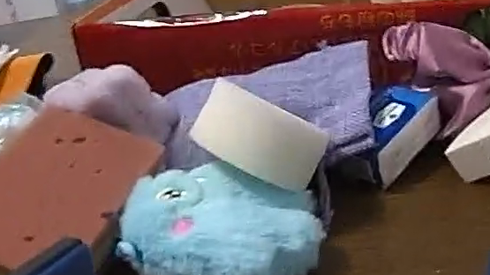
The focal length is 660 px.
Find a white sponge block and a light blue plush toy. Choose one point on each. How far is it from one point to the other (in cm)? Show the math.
White sponge block: at (261, 135), depth: about 27.8 cm
Light blue plush toy: at (222, 232), depth: about 25.6 cm
Offset in the image plane: about 4.0 cm
Depth offset = 27.8 - 25.6 = 2.2 cm
Distance = sqrt(offset in the image plane^2 + depth offset^2) = sqrt(4.0^2 + 2.2^2) = 4.6 cm
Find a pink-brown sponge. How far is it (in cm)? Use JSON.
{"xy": [54, 188], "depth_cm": 28.5}
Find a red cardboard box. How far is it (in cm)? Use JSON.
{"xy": [292, 20], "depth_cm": 41.1}
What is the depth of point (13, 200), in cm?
27.3
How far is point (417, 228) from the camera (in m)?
0.298
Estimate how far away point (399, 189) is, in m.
0.332
